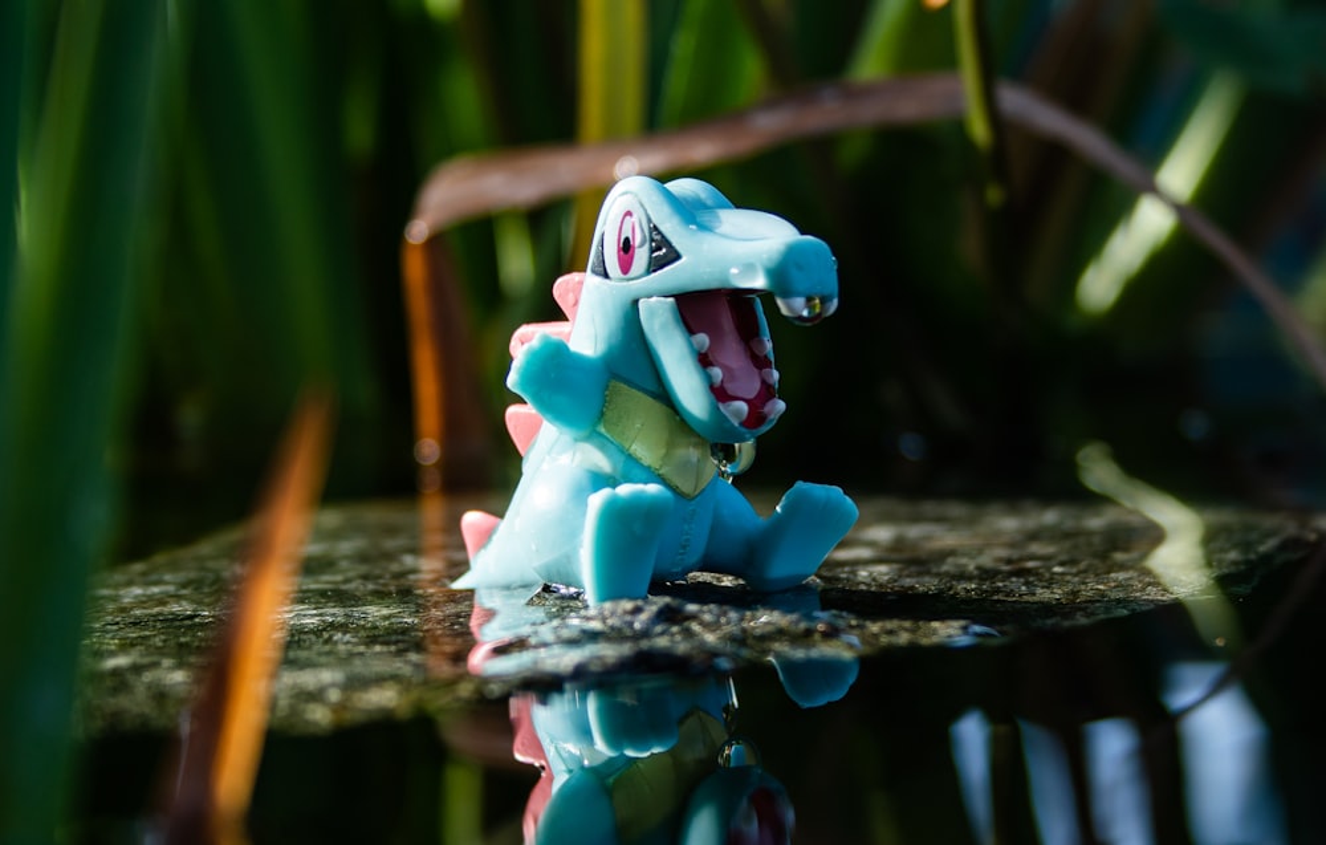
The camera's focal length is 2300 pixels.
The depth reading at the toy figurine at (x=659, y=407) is 22.3 centimeters.
